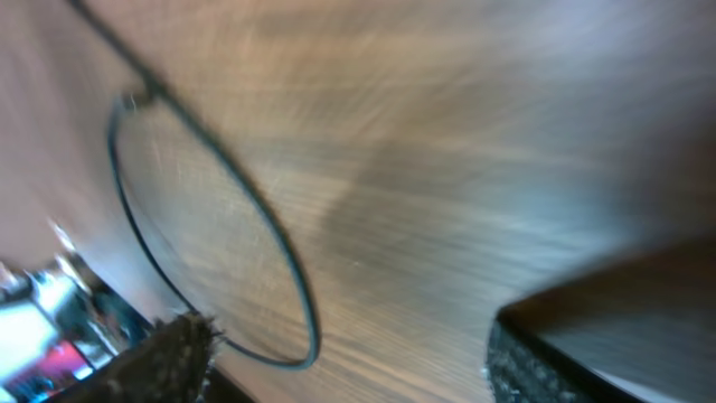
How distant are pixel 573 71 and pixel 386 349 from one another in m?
0.116

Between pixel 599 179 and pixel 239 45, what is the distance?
0.317 feet

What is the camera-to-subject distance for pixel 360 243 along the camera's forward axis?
0.117 m

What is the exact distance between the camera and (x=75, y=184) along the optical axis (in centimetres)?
39.1

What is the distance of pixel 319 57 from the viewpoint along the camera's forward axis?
0.089 m

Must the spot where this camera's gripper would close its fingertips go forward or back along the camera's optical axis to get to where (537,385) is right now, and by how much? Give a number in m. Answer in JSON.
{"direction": "back", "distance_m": 0.024}

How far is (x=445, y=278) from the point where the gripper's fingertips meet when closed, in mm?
29

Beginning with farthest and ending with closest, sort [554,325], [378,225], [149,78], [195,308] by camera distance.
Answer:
[195,308] > [149,78] > [378,225] > [554,325]

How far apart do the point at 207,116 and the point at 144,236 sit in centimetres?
21.2

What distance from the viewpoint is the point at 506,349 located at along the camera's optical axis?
8.4 centimetres

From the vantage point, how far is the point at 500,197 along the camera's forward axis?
77mm

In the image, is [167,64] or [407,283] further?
[167,64]

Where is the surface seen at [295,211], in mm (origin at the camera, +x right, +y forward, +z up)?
(-21, 132, -4)

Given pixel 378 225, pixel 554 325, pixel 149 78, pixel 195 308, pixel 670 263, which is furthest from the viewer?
pixel 195 308

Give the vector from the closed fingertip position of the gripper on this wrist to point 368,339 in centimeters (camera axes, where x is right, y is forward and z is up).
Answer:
(0.6, 5.1, -2.1)

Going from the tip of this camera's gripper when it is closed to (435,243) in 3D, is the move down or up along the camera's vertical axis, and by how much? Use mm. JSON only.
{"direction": "up", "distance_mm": 23}

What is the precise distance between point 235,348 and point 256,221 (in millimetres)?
187

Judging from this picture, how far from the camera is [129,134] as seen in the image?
204mm

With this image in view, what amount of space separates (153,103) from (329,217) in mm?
105

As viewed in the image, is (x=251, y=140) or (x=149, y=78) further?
(x=149, y=78)

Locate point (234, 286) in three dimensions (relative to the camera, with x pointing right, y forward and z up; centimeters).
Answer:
(-7.2, 21.7, -5.2)

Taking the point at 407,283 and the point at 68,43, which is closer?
the point at 407,283

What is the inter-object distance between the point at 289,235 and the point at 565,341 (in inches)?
3.85

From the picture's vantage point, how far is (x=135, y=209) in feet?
0.908

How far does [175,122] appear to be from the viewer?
159 millimetres

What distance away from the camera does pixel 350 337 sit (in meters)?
0.155

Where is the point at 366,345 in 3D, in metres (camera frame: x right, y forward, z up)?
(0.005, 0.150, -0.060)
